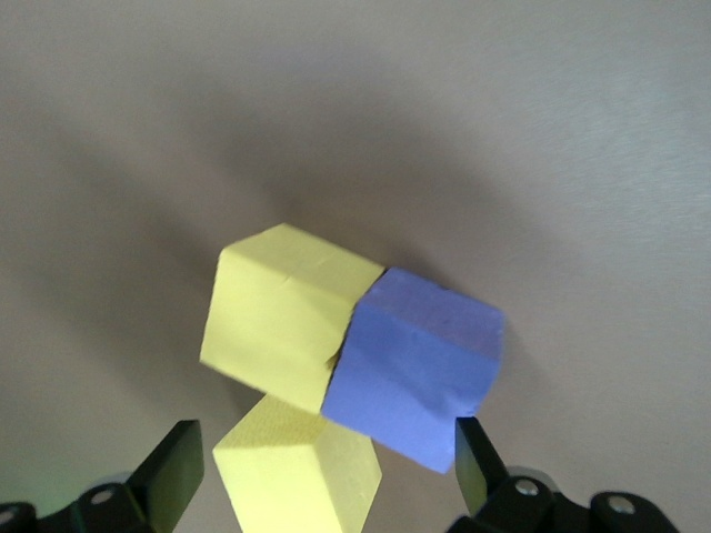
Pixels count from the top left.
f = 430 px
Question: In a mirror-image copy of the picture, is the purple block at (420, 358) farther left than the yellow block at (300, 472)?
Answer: Yes.

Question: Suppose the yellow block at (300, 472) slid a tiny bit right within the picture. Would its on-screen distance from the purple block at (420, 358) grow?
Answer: No.

